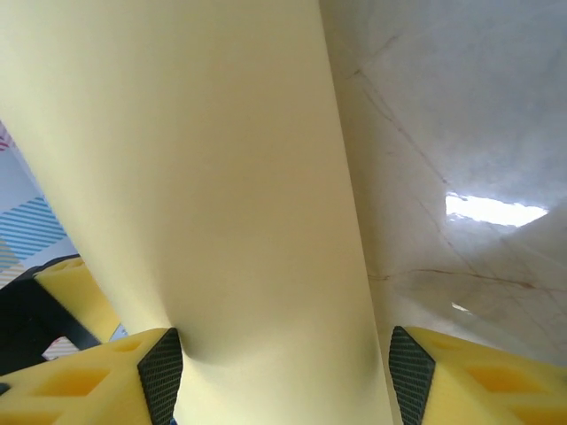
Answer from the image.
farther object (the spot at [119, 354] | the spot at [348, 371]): the spot at [348, 371]
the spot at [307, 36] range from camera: 2.7 in
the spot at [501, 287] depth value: 3.1 in
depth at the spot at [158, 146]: 2.8 in
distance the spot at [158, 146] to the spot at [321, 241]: 1.7 in
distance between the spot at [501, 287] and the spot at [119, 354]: 3.4 in
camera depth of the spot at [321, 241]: 3.3 in
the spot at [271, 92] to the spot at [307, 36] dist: 0.5 in
